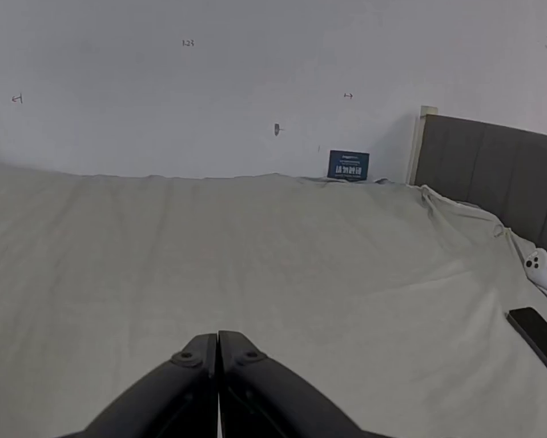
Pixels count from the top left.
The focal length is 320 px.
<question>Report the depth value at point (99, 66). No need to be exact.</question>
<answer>91 cm.</answer>
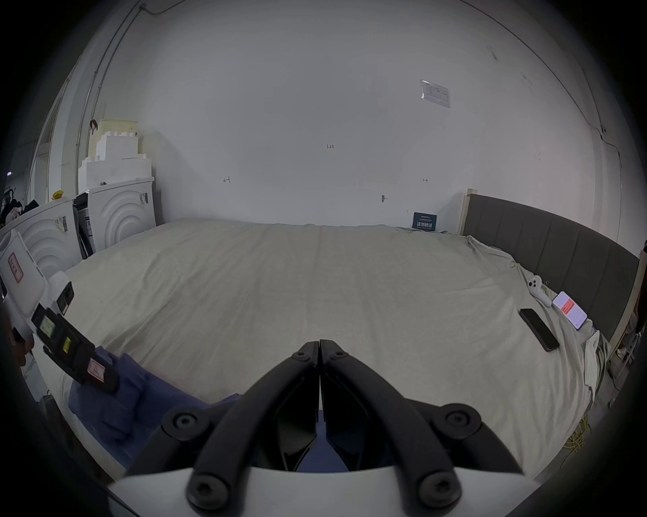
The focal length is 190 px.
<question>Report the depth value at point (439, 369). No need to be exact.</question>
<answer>23 cm.</answer>
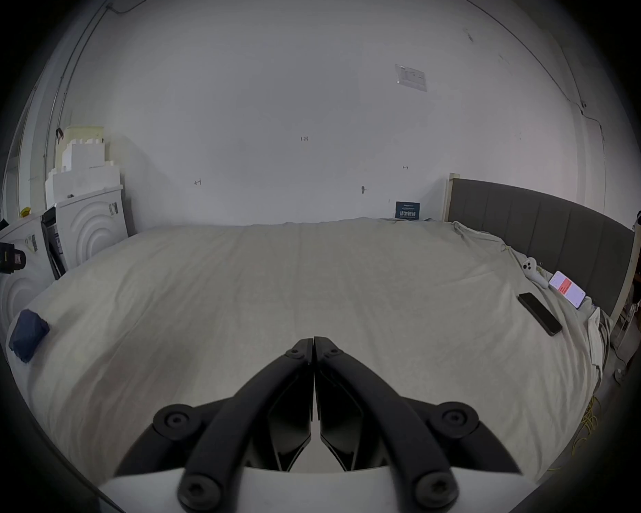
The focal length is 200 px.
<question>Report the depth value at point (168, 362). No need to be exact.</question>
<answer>21 cm.</answer>
